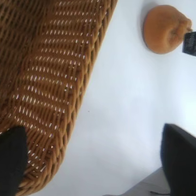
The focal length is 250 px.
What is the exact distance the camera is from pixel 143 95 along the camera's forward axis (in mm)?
456

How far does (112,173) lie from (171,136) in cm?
34.3

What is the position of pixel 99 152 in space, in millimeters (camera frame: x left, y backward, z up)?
(-2, -400, -87)

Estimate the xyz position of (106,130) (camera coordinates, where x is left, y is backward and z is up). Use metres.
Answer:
(-0.014, -0.402, -0.052)

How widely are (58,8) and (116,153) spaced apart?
26.5 centimetres

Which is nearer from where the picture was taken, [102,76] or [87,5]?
[87,5]

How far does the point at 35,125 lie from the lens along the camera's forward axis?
245 mm

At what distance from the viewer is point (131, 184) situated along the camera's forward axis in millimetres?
484

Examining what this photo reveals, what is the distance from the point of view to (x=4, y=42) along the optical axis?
0.255m

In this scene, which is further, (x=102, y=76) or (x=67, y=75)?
(x=102, y=76)

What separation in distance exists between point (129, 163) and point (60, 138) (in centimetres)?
27.1

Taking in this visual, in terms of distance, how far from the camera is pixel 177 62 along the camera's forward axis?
0.521 meters

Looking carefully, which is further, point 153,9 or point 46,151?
point 153,9

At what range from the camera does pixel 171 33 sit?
0.402 meters

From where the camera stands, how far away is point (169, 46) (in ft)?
1.385

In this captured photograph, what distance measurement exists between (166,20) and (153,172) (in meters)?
0.312

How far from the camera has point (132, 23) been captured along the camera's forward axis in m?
0.396
